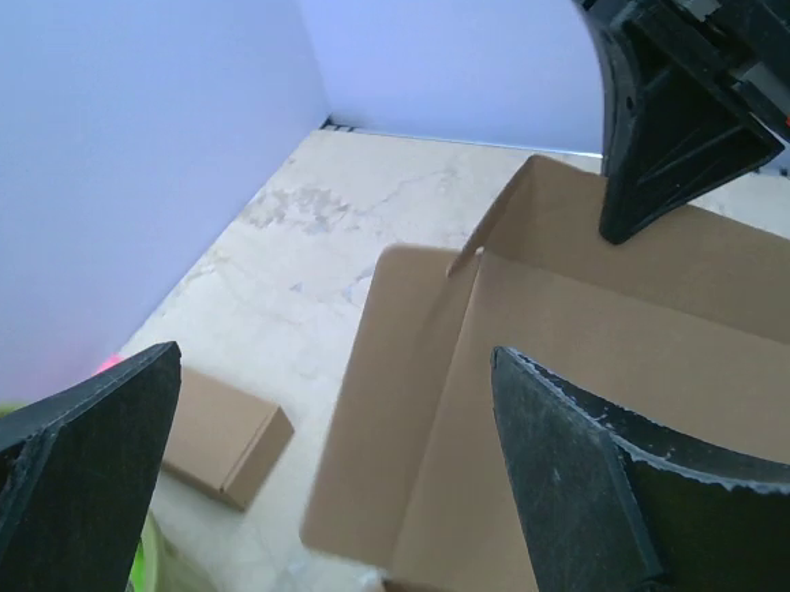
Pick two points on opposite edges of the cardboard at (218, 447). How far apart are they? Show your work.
True size ~ 9.5 cm
Edges: (201, 489), (241, 392)
Size in the image = sqrt((241 - 201)**2 + (489 - 392)**2) = 105 px
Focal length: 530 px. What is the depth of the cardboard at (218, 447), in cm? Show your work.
Depth = focal length * true size / size in the image = 530 * 9.5 / 105 = 48.0 cm
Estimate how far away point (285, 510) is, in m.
0.492
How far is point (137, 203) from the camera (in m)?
0.664
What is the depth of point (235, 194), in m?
0.816
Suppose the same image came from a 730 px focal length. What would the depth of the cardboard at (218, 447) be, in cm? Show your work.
Depth = focal length * true size / size in the image = 730 * 9.5 / 105 = 66.0 cm
